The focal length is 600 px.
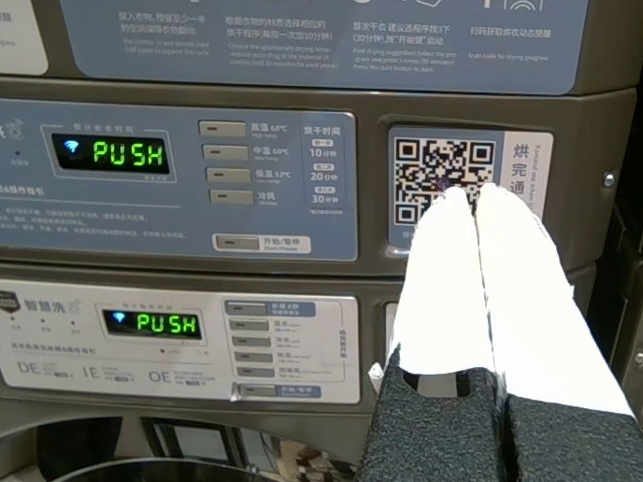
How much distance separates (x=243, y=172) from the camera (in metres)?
0.384

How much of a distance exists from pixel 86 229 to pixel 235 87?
14.7 cm

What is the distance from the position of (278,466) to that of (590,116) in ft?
1.304

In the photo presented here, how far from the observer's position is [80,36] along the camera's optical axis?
1.169ft

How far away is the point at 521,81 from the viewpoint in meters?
0.331

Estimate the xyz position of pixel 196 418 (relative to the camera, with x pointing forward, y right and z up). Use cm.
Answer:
(51.4, -9.9, -14.3)

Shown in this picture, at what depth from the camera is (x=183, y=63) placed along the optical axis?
35.4 centimetres

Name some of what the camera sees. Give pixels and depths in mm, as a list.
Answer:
- QR sticker (444, 170): 368 mm

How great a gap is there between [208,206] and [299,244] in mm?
61

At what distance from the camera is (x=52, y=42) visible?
14.21 inches

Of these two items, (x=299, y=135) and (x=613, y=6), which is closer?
(x=613, y=6)

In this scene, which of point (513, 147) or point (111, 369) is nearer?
point (513, 147)

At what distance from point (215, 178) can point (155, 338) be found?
0.479 feet

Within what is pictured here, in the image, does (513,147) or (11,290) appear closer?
(513,147)

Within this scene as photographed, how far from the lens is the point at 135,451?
0.566 m

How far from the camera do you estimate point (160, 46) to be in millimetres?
351

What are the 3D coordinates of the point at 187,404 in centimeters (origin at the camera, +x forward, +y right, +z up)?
(50.6, -10.4, -12.9)

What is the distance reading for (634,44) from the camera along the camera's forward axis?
32.7 centimetres
